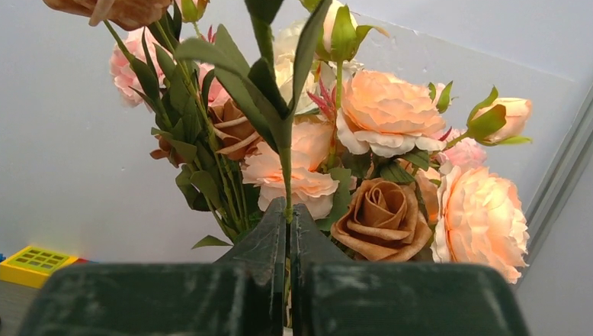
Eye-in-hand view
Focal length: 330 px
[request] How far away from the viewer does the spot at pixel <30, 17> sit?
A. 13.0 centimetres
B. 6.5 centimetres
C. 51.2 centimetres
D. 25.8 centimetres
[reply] C
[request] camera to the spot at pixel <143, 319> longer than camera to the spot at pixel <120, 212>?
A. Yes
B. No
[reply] B
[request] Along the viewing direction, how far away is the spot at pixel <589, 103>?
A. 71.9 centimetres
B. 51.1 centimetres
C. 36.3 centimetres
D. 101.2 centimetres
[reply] B
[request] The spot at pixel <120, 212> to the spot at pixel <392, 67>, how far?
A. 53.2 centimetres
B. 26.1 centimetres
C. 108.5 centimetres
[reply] A
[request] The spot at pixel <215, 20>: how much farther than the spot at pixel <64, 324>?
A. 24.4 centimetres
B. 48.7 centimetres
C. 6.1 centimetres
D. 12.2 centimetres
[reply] B
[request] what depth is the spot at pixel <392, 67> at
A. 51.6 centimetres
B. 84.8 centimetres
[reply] A
